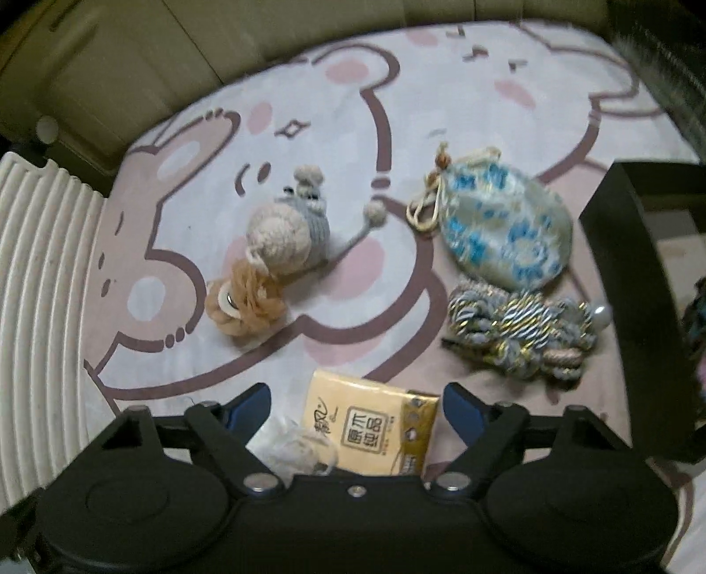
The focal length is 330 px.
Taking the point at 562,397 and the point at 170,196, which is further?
the point at 170,196

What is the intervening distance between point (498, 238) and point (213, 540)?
0.195 meters

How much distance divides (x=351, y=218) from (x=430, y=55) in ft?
0.701

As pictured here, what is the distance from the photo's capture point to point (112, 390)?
0.244 m

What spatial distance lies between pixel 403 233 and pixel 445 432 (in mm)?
138

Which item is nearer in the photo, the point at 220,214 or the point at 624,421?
the point at 624,421

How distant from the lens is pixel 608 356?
0.565ft

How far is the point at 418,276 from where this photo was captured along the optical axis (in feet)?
0.719

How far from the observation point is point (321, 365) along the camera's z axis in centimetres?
20.3

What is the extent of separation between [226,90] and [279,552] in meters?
0.413

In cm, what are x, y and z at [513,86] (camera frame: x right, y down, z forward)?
(14.7, -21.0, 23.2)

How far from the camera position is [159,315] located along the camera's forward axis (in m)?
0.245

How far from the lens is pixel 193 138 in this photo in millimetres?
283

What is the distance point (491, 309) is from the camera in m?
0.175

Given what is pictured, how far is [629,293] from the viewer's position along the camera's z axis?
5.83 inches

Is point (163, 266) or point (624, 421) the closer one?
point (624, 421)

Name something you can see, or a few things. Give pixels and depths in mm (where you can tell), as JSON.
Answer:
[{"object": "mouse", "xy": [287, 230]}, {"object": "tissue pack", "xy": [375, 428]}, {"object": "black box", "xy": [631, 274], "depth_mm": 143}]

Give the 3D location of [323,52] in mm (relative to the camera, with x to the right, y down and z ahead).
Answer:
(-42, -298, 294)
